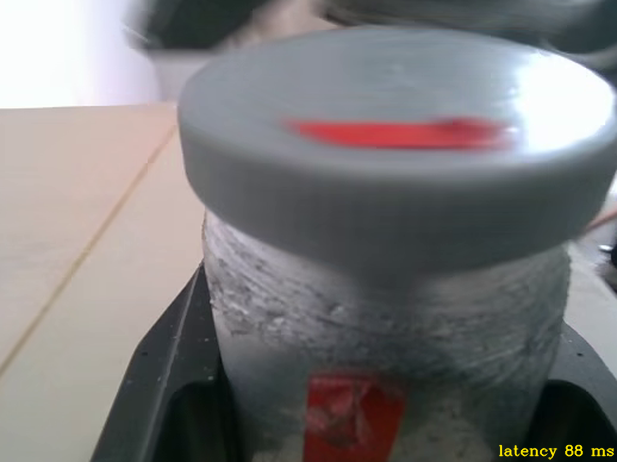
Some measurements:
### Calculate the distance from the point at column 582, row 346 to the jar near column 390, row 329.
0.033 metres

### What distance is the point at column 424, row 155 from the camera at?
0.051 metres

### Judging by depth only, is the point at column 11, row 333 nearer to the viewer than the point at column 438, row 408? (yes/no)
No

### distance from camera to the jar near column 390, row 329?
0.055 metres

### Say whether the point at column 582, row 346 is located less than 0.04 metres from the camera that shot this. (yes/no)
No

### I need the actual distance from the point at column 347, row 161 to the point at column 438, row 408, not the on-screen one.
0.031 metres

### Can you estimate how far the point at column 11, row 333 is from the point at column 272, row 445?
0.313 metres

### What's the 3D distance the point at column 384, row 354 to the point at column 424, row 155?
0.023 metres

